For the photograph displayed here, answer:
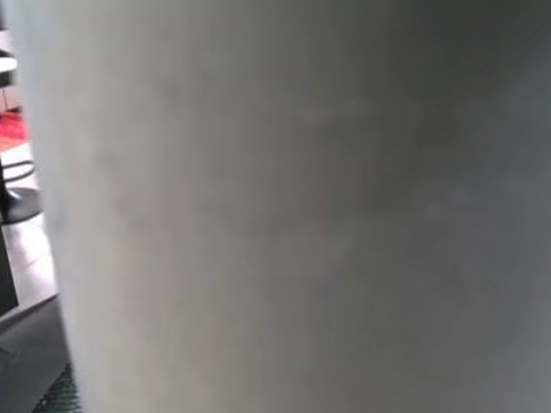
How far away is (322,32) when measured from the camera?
42 millimetres

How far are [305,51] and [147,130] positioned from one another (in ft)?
0.048

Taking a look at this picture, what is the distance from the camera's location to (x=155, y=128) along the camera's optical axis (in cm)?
4.6

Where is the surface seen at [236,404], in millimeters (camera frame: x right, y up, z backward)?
(-4, -19, -51)

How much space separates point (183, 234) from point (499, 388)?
3.3 centimetres

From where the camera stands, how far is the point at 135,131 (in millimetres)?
47

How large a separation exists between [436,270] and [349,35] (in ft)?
0.068

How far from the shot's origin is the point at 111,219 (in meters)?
0.050

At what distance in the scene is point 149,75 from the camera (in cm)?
4.5

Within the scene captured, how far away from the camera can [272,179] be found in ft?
0.151

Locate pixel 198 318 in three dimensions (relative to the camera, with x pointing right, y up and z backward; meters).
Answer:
(-0.007, -0.010, -0.050)

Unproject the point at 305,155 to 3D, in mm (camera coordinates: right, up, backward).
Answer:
(2, 4, -45)

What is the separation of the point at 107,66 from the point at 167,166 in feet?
0.033

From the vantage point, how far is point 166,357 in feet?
0.170

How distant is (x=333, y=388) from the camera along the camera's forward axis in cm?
5.1

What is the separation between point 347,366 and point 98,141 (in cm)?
3.1

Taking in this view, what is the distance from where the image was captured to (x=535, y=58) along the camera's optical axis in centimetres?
4.4
